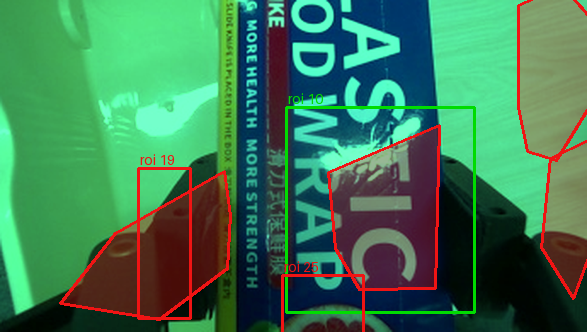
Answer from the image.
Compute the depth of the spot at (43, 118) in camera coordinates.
257 millimeters

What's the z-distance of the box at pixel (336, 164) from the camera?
87 millimeters

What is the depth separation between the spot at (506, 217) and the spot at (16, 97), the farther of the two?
158 millimeters

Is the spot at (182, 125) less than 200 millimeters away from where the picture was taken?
No

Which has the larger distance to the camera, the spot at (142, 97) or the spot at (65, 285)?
The spot at (142, 97)

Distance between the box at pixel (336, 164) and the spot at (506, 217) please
36 millimeters

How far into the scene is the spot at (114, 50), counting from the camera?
354 millimeters

